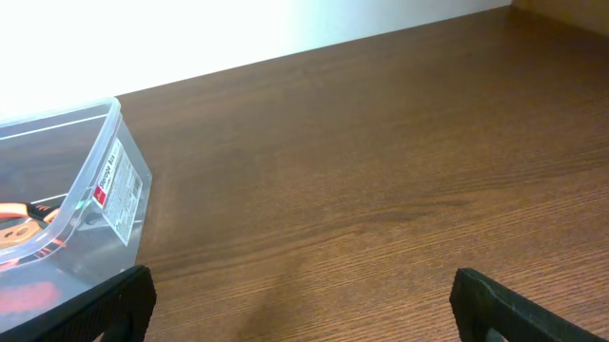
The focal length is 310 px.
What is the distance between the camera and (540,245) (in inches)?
9.23

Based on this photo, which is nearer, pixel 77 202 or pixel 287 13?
pixel 77 202

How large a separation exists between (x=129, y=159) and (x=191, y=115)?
179 millimetres

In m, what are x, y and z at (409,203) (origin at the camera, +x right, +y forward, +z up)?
(0.099, 0.283, -0.031)

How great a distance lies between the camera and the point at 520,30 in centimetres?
52.0

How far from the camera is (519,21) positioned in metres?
0.551

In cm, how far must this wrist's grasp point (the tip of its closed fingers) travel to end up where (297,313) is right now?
14.6

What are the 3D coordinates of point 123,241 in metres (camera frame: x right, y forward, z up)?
(-0.152, 0.261, -0.061)

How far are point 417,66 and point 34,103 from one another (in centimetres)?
65.2

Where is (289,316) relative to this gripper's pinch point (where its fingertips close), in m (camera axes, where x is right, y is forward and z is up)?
(-0.008, 0.128, -0.071)

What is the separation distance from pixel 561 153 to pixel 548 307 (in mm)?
174

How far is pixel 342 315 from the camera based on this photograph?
218mm

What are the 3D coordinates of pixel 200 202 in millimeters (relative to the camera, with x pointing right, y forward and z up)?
(-106, 322, -34)

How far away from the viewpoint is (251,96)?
480mm

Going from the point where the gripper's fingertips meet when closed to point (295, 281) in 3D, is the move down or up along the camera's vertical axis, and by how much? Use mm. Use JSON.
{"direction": "down", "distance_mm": 53}

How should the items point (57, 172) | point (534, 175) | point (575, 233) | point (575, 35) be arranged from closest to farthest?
point (575, 233) → point (534, 175) → point (57, 172) → point (575, 35)

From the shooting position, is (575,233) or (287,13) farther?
(287,13)

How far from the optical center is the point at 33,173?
1.157 feet

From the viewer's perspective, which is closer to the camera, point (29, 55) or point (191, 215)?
point (191, 215)

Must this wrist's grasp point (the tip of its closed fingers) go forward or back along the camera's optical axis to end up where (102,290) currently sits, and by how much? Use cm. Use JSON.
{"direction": "back", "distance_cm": 2.0}

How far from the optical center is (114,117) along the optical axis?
27.7 centimetres

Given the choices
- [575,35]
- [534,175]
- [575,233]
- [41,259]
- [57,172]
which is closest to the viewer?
[41,259]

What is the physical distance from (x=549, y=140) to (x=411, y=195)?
166mm

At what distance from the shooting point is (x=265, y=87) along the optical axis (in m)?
0.495

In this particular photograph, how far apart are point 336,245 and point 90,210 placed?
18.7cm

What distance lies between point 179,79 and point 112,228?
1.292 feet

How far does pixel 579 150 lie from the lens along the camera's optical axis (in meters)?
0.301
